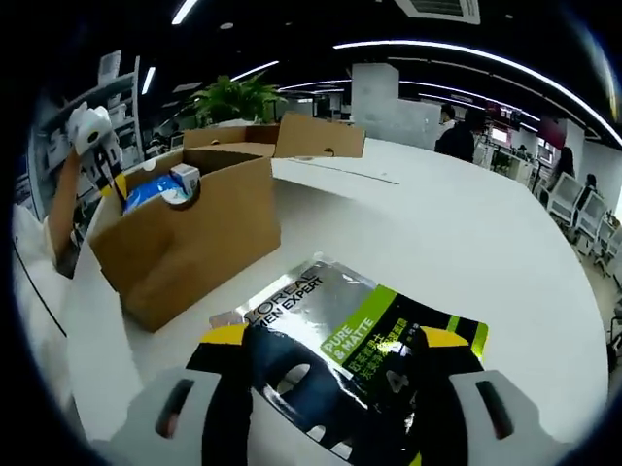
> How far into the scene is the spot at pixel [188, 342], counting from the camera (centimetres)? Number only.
10.7
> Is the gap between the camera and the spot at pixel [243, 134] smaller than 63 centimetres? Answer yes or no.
yes
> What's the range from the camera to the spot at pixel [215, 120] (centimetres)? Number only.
63.6
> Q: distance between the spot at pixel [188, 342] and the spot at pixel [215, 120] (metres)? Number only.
0.836
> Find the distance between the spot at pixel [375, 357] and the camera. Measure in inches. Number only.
4.2
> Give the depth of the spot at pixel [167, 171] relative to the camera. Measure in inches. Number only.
10.9
